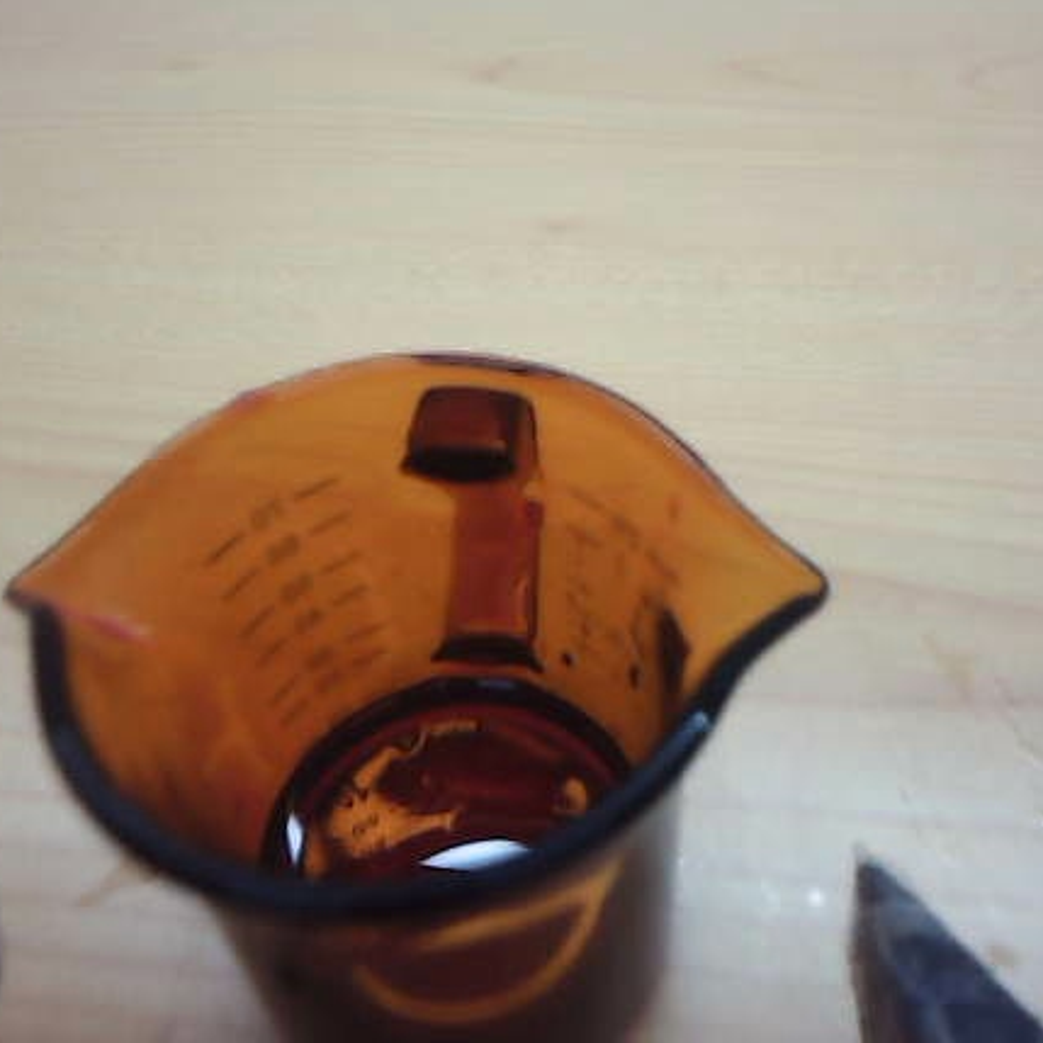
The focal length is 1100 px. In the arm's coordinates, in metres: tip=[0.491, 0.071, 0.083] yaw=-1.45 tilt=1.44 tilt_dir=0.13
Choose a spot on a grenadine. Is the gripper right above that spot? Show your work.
Grenadine: pixel (441, 791)
Where the gripper would land: below the image
Gap right in the image ≈ -0.005 m
Gap up in the image ≈ 0.033 m
Image right, in the arm's axes = (cos(yaw), sin(yaw)) = (cos(-1.45), sin(-1.45)) = (0.121, -0.993)
Image up, in the arm's axes = (-sin(yaw), cos(yaw)) = (0.993, 0.121)
Move = gap right · image right + gap up · image up = -0.005 · (0.121, -0.993) + 0.033 · (0.993, 0.121) = (0.032, 0.009) m
Goal = tip + move = (0.491, 0.071) + (0.032, 0.009) = (0.523, 0.080) m
Distance to move = √(0.032² + 0.009²) = 0.033 m
Lined up (within 0.02 m)? 0.033 ≥ 0.02, so no
